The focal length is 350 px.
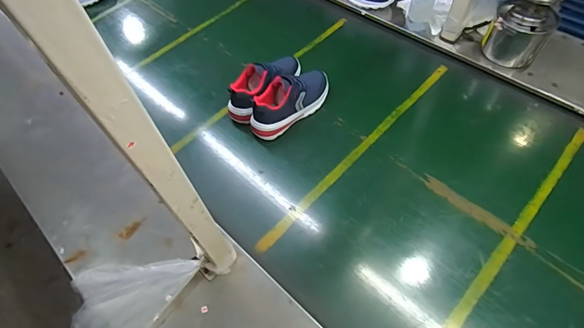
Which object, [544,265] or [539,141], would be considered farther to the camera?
[539,141]

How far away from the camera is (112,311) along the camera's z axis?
62.3 cm

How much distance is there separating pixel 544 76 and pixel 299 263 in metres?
0.80

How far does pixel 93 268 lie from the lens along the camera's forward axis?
0.71 meters

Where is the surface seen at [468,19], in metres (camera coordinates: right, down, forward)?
(0.486, -0.399, 0.966)

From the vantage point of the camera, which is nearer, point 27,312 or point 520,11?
point 520,11

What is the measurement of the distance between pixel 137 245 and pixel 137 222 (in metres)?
0.05

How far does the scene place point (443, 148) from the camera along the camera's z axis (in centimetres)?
120.3

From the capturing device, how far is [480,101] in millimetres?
1105

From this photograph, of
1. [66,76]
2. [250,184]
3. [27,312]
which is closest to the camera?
[66,76]

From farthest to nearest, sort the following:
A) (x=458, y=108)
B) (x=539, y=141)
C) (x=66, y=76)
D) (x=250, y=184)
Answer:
1. (x=458, y=108)
2. (x=539, y=141)
3. (x=250, y=184)
4. (x=66, y=76)

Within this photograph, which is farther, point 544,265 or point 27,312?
point 27,312

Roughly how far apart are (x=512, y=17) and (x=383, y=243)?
2.180 feet

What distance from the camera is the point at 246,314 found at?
2.069 feet

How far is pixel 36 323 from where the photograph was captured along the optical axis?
136.5cm

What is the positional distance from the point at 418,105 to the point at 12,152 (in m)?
1.23

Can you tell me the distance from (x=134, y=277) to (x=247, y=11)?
1.00 m

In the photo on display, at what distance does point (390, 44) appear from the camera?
1.16 metres

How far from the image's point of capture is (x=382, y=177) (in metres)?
0.80

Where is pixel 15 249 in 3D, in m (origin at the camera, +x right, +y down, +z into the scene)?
(-1.216, 0.378, 1.526)

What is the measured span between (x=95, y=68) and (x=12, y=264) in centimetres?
168.9

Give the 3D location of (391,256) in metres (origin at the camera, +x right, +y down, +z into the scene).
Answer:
(0.201, 0.188, 0.709)

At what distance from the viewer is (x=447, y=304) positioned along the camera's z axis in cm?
64.9
